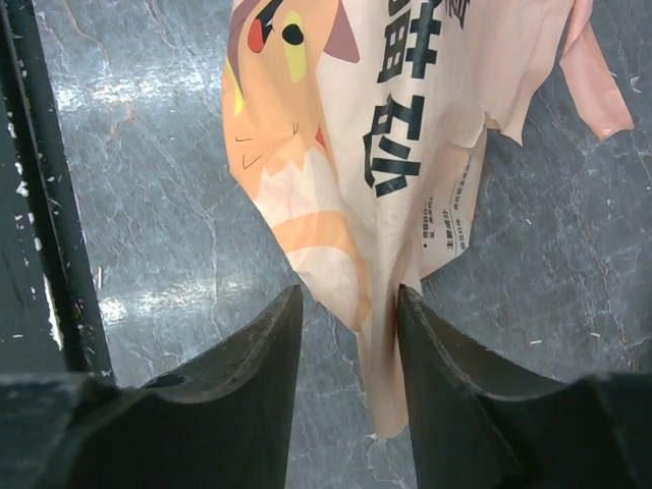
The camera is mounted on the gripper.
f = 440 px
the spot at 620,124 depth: 181 mm
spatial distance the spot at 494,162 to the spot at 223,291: 194 mm
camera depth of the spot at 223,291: 276 mm
